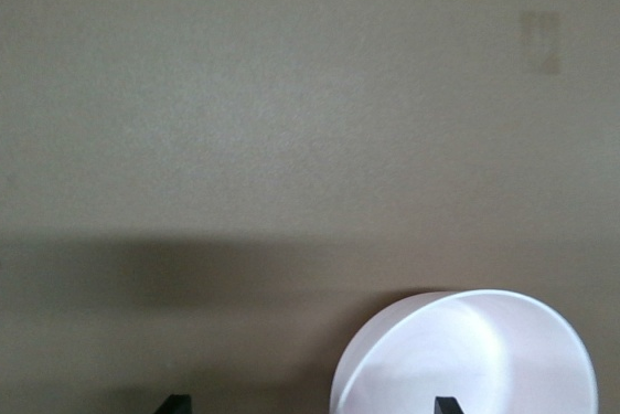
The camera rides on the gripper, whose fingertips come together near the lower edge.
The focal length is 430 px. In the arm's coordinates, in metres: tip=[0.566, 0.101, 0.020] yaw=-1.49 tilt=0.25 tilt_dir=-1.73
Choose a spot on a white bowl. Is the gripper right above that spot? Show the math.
White bowl: at (498, 350)
Where the gripper would land: (302, 372)
Gap right in the picture ~ 0.095 m
Gap up in the picture ~ 0.001 m
Picture right, in the arm's axes = (cos(yaw), sin(yaw)) = (cos(-1.49), sin(-1.49)) = (0.081, -0.997)
Picture up, in the arm's axes = (-sin(yaw), cos(yaw)) = (0.997, 0.081)
Move = gap right * picture right + gap up * picture up = 0.095 * (0.081, -0.997) + 0.001 * (0.997, 0.081) = (0.009, -0.095) m
Goal = tip + move = (0.566, 0.101) + (0.009, -0.095) = (0.575, 0.006) m
Length of the move = sqrt(0.009**2 + (-0.095)**2) = 0.095 m
Lined up (within 0.02 m)? 0.095 >= 0.02, so no
